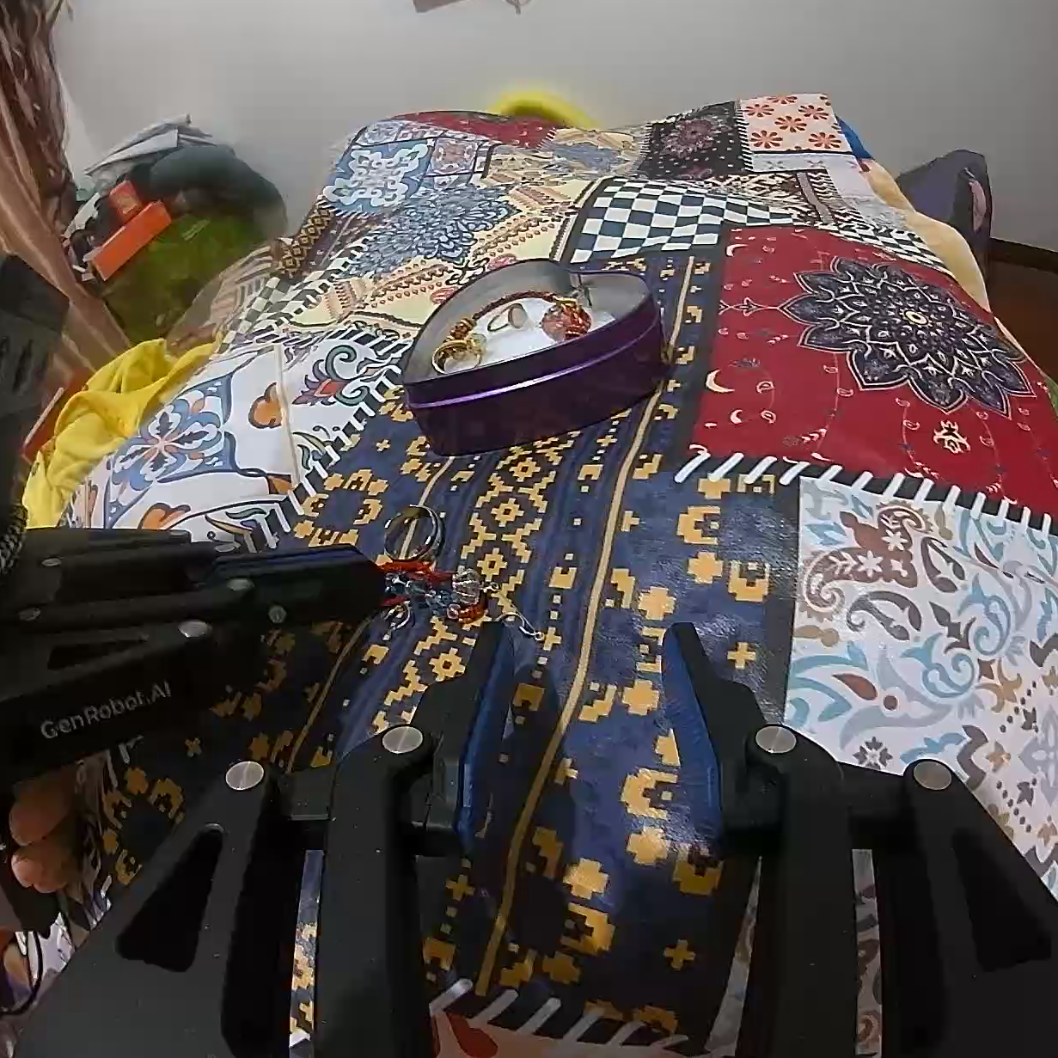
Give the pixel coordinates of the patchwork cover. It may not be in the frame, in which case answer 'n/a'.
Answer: x=899, y=353
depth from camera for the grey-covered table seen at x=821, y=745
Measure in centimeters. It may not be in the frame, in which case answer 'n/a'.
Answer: n/a
